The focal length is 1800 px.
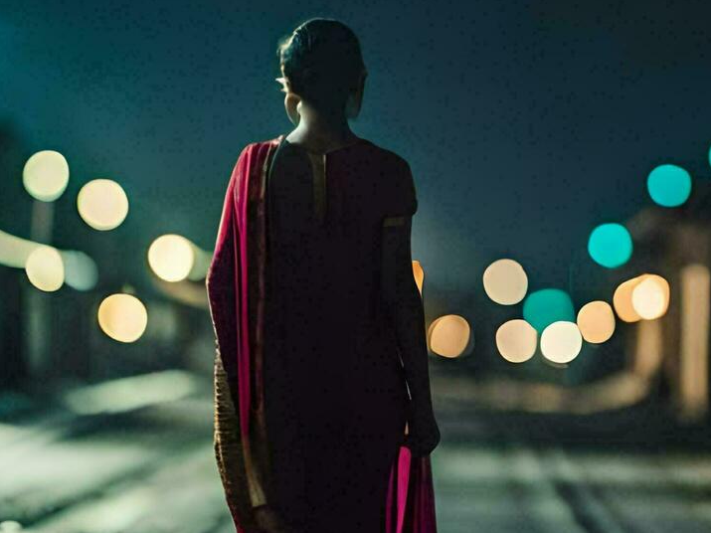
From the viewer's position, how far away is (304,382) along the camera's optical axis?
573 cm

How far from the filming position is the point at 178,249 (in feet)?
192

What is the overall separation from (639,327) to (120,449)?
26.9 meters

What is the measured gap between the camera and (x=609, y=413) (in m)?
39.5

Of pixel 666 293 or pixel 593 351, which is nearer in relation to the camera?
pixel 666 293

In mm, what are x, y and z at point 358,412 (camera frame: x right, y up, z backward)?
(10, -466, -5748)

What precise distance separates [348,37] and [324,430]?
1.29 metres

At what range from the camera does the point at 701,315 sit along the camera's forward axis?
3514cm

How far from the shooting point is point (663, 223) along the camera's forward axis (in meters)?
36.5

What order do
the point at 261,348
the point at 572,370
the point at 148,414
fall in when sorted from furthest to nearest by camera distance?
the point at 572,370, the point at 148,414, the point at 261,348

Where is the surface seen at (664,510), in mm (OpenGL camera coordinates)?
(2645, -2087, -15265)

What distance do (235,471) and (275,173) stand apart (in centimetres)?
95

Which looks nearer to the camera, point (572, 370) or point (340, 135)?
point (340, 135)

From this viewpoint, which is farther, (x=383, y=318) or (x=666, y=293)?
(x=666, y=293)

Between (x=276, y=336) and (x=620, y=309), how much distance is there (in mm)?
47213

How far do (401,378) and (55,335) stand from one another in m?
60.0

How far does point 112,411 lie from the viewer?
3734 centimetres

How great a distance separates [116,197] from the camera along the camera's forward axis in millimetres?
52075

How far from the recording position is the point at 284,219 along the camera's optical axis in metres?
5.71

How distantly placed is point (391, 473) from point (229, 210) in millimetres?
997

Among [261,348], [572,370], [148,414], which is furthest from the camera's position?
[572,370]

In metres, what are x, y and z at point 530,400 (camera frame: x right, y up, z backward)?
(5.02, -3.84, -51.43)

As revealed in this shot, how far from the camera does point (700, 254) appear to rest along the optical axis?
35.0 m
